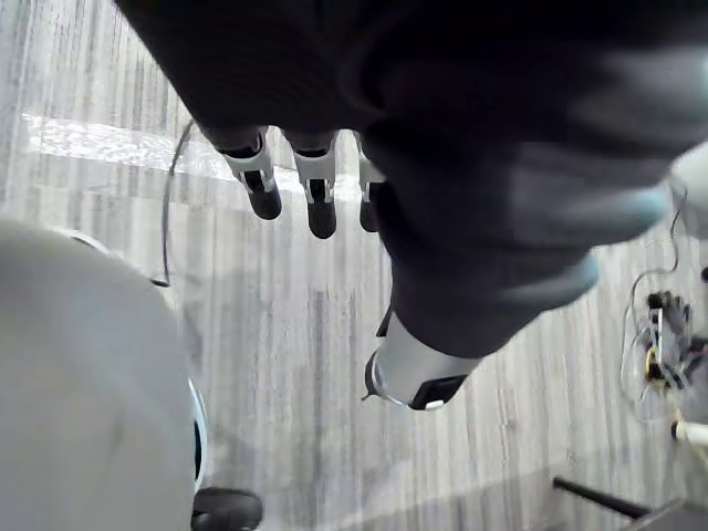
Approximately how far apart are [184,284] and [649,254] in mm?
1443

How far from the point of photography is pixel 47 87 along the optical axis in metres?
0.48

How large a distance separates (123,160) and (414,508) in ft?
2.72

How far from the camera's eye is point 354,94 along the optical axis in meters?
0.07

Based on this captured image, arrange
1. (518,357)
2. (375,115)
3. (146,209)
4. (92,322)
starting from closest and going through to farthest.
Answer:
(375,115) < (92,322) < (146,209) < (518,357)

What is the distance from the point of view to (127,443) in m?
0.14

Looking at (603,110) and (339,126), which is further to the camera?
(339,126)

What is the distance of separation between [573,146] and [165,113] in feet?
2.11

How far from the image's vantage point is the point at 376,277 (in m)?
0.69

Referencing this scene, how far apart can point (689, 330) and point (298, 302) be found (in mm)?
1473

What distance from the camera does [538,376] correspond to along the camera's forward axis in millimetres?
898

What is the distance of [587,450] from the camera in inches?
37.73

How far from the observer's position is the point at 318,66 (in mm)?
65

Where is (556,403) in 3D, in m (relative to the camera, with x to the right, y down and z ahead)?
(0.531, 0.341, 0.919)

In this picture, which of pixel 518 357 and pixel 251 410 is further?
pixel 518 357

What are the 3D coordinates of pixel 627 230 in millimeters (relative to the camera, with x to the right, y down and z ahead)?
(52, -9, 65)

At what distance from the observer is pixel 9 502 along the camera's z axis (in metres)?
0.10

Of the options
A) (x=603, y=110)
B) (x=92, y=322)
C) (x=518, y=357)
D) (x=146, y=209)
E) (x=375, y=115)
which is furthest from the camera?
(x=518, y=357)

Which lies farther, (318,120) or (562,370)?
(562,370)

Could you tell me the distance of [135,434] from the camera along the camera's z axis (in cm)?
14.5

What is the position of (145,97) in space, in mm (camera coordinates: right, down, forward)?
(-340, -282, 528)

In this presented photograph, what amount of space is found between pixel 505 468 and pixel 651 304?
0.82 metres

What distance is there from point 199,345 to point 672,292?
5.049 feet
